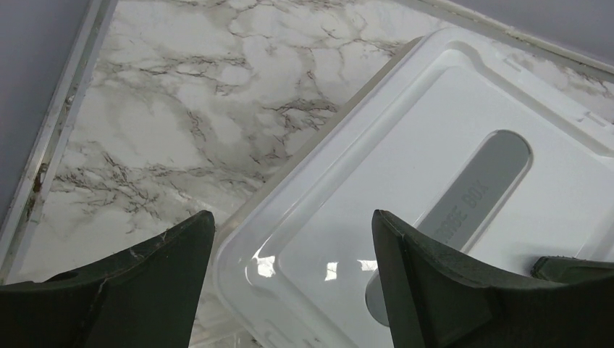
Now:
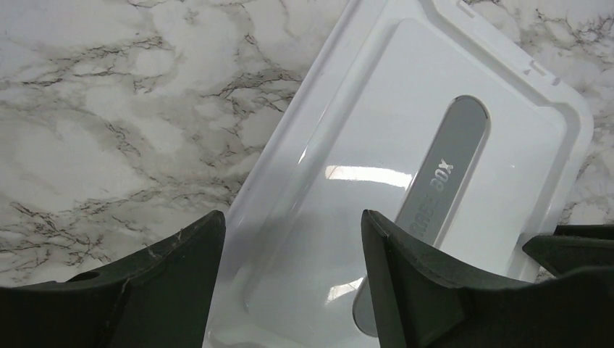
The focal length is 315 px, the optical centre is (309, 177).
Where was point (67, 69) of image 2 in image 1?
[173, 66]
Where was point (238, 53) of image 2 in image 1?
[299, 83]
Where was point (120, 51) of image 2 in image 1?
[213, 62]
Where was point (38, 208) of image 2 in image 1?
[119, 161]
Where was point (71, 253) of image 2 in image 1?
[131, 202]
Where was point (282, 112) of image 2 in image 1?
[323, 134]
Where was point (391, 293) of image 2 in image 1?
on the gripper
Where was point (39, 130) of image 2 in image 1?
[139, 104]
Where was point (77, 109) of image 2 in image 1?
[170, 95]
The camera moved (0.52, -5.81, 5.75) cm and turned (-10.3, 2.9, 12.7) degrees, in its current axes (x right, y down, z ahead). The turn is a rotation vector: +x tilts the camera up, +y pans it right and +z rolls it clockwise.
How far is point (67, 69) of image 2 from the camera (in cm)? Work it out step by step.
In image 1: (173, 66)
Lens distortion: small
Without the rotation = (173, 66) rotated by (10.3, -2.9, -12.7) degrees = (112, 33)
Parallax in x = 112 - 67 = 45 px
Pixels from centre = 112 - 309 = -197 px
Depth = (focal length * move right - pixels from centre * move ahead) / parallax = (315 * 0.52 - (-197) * 5.75) / 45 = (163.8 - (-1132.75)) / 45 = 1296.55 / 45 = 28.8 cm
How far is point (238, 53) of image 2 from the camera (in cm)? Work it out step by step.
In image 1: (299, 83)
Lens distortion: small
Without the rotation = (299, 83) rotated by (10.3, -2.9, -12.7) degrees = (253, 24)
Parallax in y = 24 - 53 = -29 px
Pixels from centre = 24 - 177 = -153 px
Depth = (focal length * move down - pixels from centre * move ahead) / parallax = (315 * (-5.81) - (-153) * 5.75) / (-29) = (-1830.15 - (-879.75)) / (-29) = -950.4 / (-29) = 32.8 cm
